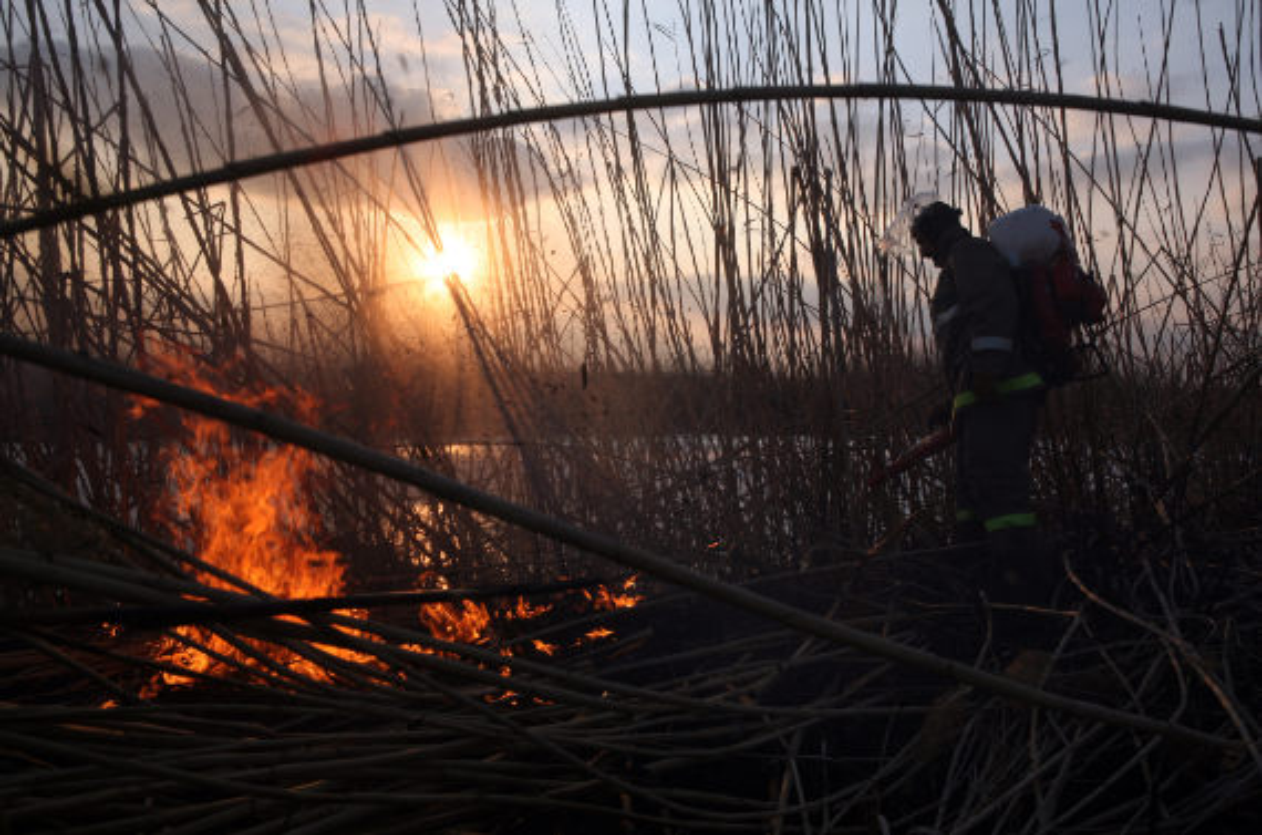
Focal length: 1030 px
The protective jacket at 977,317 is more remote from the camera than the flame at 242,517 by 82 centimetres.
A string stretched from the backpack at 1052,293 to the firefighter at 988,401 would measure 54 centimetres.
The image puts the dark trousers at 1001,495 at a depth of 420 centimetres.
